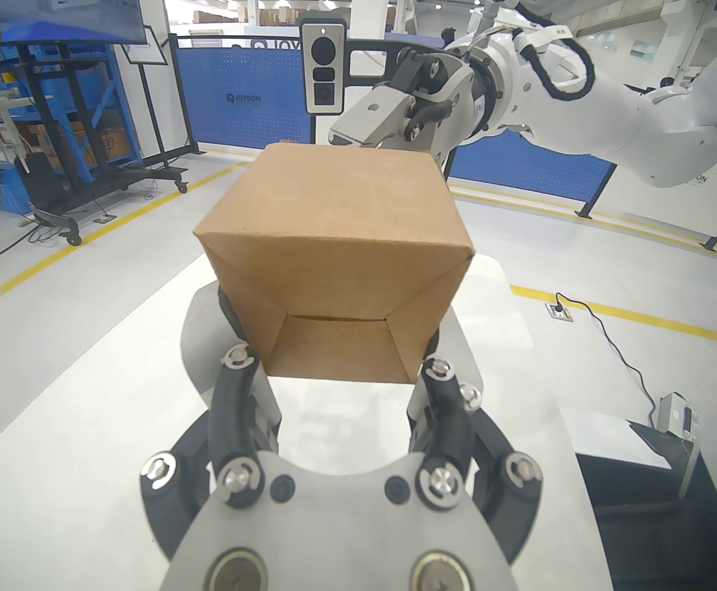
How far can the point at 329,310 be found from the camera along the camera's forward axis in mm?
101

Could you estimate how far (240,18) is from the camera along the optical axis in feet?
10.86

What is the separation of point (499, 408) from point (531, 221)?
2.74 meters

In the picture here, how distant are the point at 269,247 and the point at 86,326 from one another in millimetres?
1490

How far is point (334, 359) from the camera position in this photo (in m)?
0.12

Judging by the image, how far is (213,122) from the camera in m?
2.93

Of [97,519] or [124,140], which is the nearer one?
[97,519]

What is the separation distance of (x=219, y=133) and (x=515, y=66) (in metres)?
3.65

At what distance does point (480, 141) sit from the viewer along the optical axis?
8.003 feet

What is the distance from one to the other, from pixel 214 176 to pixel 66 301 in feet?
6.20

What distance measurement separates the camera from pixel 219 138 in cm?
304.7

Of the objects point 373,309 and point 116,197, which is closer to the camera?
point 373,309

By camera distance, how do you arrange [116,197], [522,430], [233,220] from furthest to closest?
[116,197]
[522,430]
[233,220]

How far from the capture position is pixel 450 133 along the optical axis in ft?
0.62

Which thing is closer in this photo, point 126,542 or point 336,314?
point 336,314

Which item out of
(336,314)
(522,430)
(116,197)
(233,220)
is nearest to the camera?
(233,220)

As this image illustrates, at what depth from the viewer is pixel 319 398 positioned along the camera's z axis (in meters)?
0.31

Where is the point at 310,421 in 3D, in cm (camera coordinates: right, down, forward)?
(-3.4, 12.9, 28.5)

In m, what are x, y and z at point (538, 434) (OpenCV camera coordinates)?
(0.232, 0.159, 0.304)

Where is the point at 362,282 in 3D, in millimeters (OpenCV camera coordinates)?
(7, -6, 89)

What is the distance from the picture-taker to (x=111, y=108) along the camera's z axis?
6.943 feet

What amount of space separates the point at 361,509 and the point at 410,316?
0.204 ft

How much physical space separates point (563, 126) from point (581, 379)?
1.34 meters
